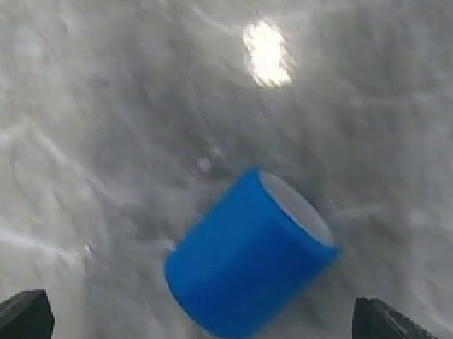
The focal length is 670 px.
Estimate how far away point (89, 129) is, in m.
0.165
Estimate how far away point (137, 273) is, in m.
0.174
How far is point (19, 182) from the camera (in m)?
0.173
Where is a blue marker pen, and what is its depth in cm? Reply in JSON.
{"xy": [253, 255], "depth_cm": 14.1}
